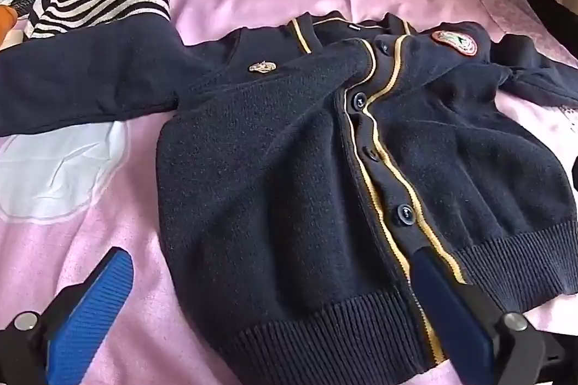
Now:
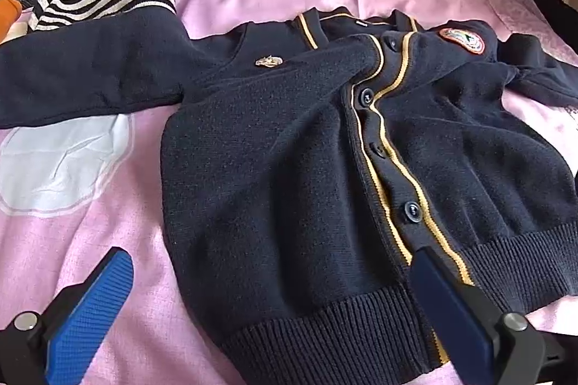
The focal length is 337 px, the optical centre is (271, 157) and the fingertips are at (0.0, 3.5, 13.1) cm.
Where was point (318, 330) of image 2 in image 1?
[313, 333]
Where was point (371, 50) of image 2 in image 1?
[363, 54]
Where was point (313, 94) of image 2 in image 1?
[306, 99]
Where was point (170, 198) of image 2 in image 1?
[166, 204]
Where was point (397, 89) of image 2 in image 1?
[389, 93]
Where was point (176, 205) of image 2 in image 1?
[172, 211]
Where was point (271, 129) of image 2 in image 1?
[265, 135]
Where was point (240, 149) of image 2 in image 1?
[235, 155]
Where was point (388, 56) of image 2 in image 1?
[380, 60]
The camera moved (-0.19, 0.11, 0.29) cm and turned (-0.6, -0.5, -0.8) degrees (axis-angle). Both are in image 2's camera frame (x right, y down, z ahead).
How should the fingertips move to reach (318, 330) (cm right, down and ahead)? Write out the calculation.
In image 1: (313, 333)
Lens distortion: too large to triangulate
Depth by eye ≈ 14.7 cm
Right of the camera ≈ 2.3 cm
Down from the camera ≈ 8.4 cm
Offset = (right, down, depth) − fingertips = (2.3, 8.4, 14.7) − (0.0, 3.5, 13.1) = (2.3, 4.9, 1.6) cm
Would the fingertips close on that exact spot? no
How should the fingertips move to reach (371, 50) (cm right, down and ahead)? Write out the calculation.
In image 1: (363, 54)
Lens distortion: small
With the camera's turn undone = (363, 54) rotated by (0.6, 0.5, 0.8) degrees = (368, 51)
Disparity in x = 368 − 371 = -3 px, too small to triangulate
Depth by eye ≈ 23.5 cm
Right of the camera ≈ 7.5 cm
Down from the camera ≈ -8.0 cm
Offset = (right, down, depth) − fingertips = (7.5, -8.0, 23.5) − (0.0, 3.5, 13.1) = (7.5, -11.5, 10.4) cm
Would the fingertips close on that exact spot? no
